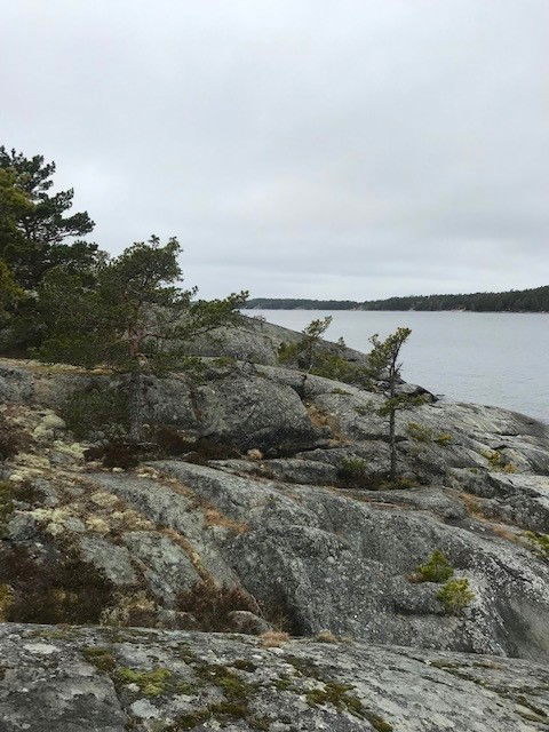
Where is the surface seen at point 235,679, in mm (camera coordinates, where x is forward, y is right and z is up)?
(7805, -598, -4758)

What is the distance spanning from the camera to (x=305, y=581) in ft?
51.1

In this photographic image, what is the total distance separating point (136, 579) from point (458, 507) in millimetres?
16320

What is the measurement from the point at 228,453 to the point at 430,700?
55.3 ft

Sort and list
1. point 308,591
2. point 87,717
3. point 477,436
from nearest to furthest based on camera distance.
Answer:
1. point 87,717
2. point 308,591
3. point 477,436

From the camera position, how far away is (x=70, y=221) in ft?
132

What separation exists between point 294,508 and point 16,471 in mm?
9493

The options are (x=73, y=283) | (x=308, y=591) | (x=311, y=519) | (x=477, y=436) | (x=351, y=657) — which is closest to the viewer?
(x=351, y=657)

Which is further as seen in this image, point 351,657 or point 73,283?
point 73,283

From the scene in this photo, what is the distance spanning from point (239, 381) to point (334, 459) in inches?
264

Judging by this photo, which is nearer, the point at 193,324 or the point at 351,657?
the point at 351,657

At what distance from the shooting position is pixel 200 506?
18156 mm

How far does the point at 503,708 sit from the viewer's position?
29.0ft

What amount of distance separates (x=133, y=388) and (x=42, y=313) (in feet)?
28.8

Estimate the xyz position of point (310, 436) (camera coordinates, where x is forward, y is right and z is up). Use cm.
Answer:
(2867, 201, -392)

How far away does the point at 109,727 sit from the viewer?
20.4ft

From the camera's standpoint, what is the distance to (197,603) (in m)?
13.7

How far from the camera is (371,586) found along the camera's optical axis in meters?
16.2

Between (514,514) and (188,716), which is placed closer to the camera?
(188,716)

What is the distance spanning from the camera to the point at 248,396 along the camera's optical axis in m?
28.1

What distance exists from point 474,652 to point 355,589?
3.86 m

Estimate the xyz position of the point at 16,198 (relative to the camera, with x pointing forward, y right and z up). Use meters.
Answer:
(26.69, -13.37, 8.68)

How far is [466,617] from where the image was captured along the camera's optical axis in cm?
1630
